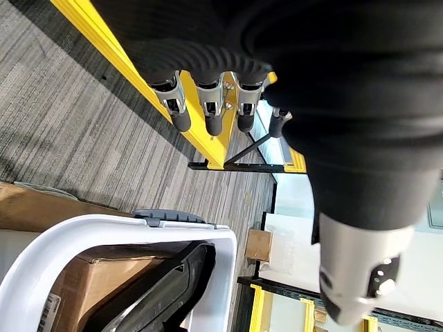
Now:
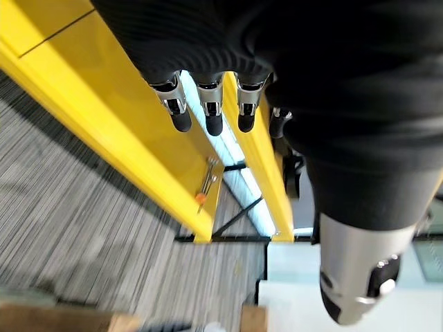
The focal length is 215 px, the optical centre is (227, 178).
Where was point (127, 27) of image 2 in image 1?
on the gripper
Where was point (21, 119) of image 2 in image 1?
[19, 13]
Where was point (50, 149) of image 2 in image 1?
[53, 53]
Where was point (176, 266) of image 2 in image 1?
[189, 189]
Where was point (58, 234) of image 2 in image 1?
[74, 143]
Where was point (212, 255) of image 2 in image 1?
[224, 184]
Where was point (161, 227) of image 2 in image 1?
[175, 152]
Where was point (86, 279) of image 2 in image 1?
[106, 188]
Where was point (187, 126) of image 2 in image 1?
on the gripper
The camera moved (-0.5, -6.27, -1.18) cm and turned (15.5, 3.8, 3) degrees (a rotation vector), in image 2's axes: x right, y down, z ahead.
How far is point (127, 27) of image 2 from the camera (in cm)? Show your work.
Same point in image 1: it moves with the camera, so can't triangulate
Depth ~ 6.9 cm
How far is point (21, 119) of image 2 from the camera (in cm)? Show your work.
Same point in image 1: (19, 13)
Lens distortion: too large to triangulate
Depth ~ 50.5 cm
